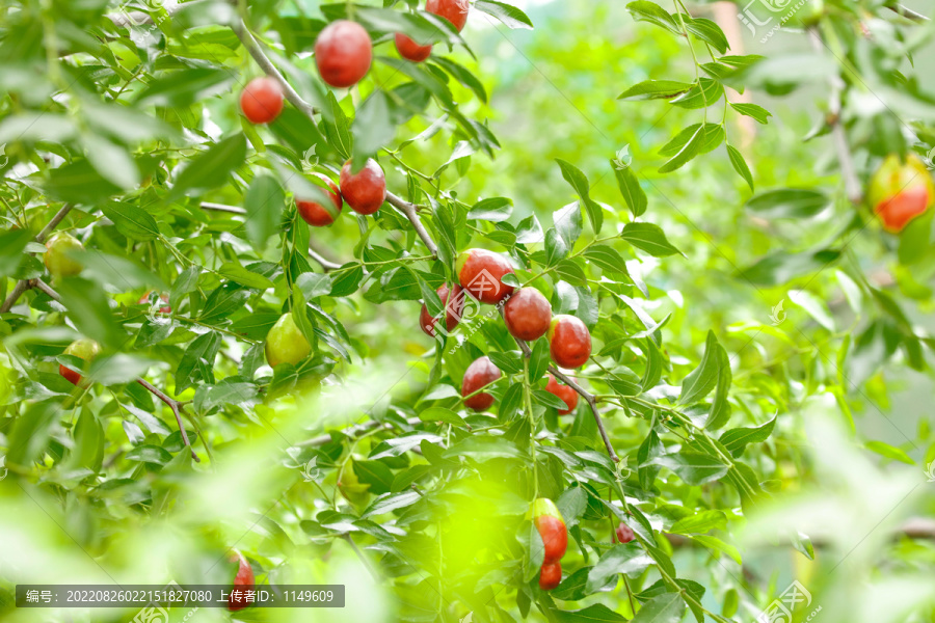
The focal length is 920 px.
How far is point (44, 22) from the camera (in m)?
0.384
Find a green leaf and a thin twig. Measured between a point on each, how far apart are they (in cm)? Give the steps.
Green leaf: at (787, 266), depth ~ 39.2 cm
Thin twig: at (839, 129), depth ~ 38.8 cm
Offset in the image plane ~ 6.1 cm
Depth offset = 39.2 - 38.8 = 0.4 cm
Straight-line distance = sqrt(offset in the image plane**2 + depth offset**2) = sqrt(6.1**2 + 0.4**2) = 6.1 cm
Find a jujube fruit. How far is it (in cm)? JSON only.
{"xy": [551, 530], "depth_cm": 52.9}
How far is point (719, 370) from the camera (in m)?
0.573
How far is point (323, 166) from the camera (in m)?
0.638
